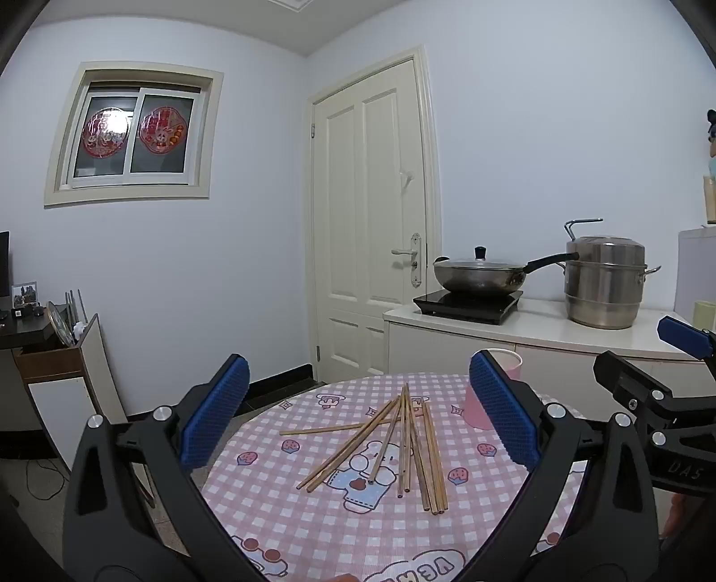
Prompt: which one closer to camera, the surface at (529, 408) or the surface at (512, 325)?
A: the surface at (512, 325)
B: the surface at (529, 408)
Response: B: the surface at (529, 408)

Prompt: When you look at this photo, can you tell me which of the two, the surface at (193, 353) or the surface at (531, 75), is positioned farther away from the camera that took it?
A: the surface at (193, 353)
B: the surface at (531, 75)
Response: A: the surface at (193, 353)

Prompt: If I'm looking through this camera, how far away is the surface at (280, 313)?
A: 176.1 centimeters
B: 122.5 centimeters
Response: A: 176.1 centimeters

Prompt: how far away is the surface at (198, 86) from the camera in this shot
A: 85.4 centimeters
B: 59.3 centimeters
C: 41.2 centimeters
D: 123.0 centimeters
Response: D: 123.0 centimeters

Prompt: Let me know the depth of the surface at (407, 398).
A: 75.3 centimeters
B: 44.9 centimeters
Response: B: 44.9 centimeters

